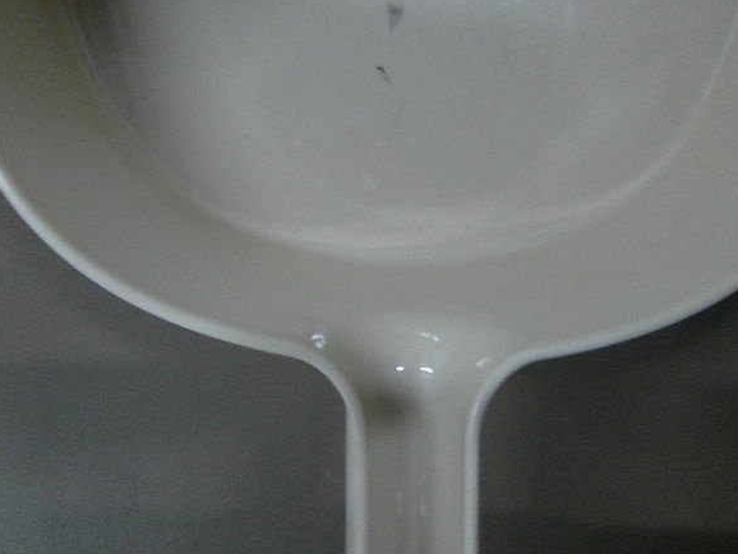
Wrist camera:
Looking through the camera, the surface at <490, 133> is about 7.3 inches away.
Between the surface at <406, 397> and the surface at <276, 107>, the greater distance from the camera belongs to the surface at <276, 107>.
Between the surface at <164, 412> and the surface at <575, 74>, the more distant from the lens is the surface at <164, 412>.
